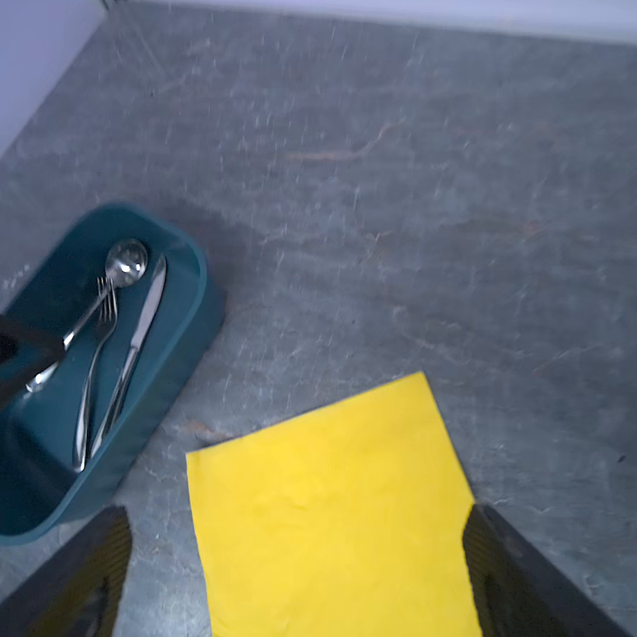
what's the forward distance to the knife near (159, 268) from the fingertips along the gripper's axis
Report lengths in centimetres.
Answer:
30.8
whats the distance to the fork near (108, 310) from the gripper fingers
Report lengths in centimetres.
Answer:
35.8
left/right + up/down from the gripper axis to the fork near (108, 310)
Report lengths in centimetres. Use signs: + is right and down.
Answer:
(-18.4, 9.7)
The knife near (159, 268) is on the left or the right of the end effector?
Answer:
left
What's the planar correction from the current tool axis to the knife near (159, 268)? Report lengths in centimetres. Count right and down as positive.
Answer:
(-13.3, 6.2)
